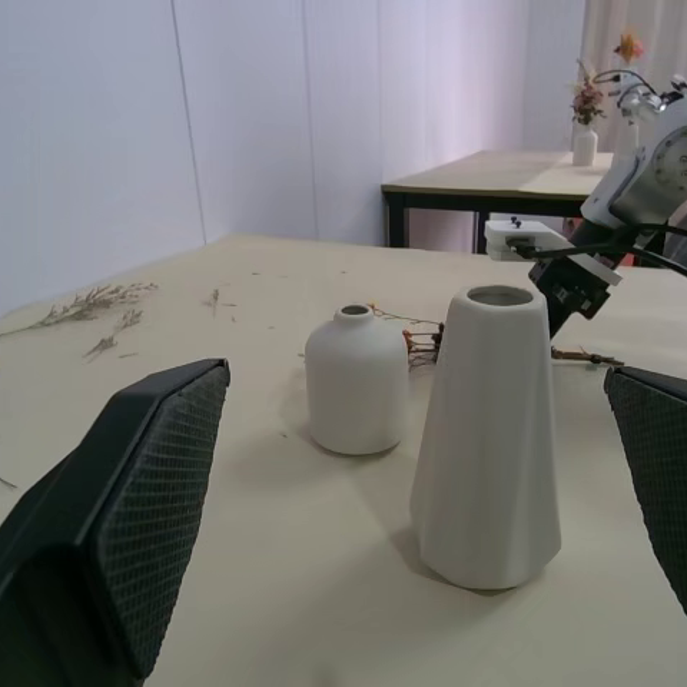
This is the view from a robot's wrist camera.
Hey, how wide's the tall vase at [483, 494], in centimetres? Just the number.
6.0

